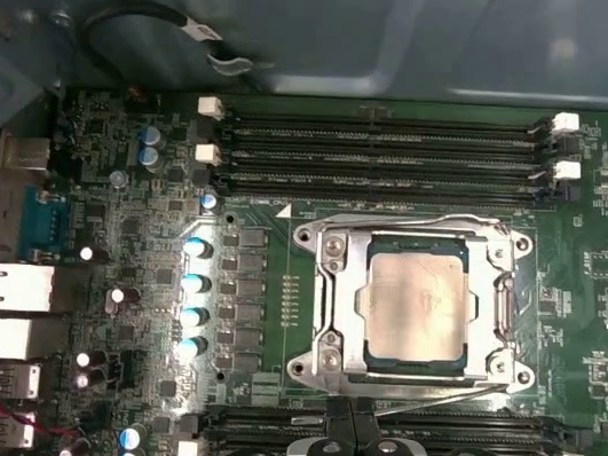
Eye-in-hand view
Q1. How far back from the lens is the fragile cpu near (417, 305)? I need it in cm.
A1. The camera sees the fragile cpu near (417, 305) at a depth of 18.2 centimetres.

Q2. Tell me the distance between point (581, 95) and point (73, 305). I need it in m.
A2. The segment joining point (581, 95) and point (73, 305) has a length of 0.231 metres.

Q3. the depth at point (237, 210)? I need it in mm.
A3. From the lens, point (237, 210) is about 197 millimetres away.

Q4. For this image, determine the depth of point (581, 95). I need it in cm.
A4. Point (581, 95) sits 19.3 centimetres from the camera.

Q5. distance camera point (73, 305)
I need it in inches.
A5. The estimated depth of point (73, 305) from the camera is 7.3 inches.

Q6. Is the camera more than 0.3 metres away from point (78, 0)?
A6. No

